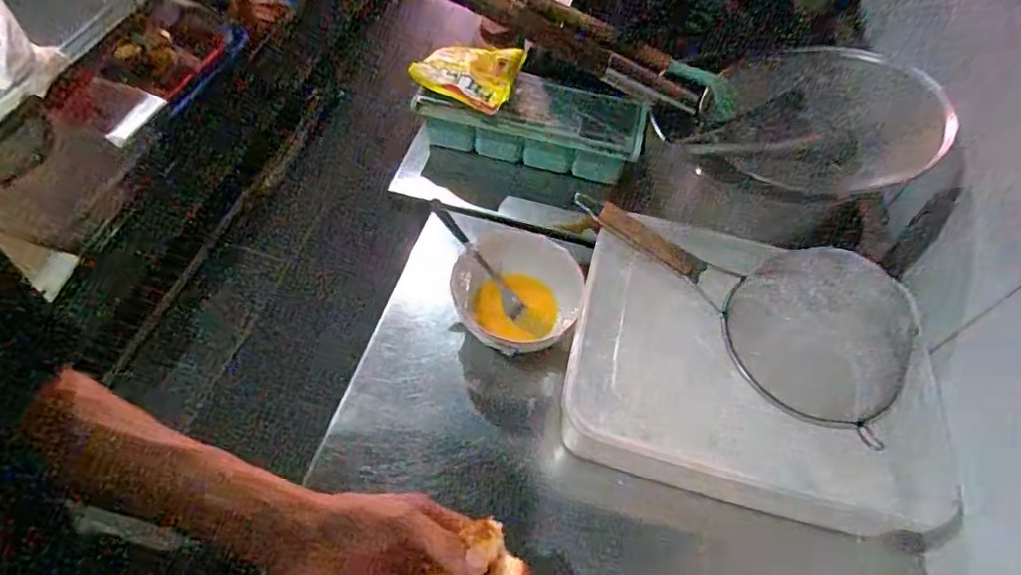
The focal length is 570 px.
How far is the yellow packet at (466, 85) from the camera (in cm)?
79.4
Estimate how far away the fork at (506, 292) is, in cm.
65.3
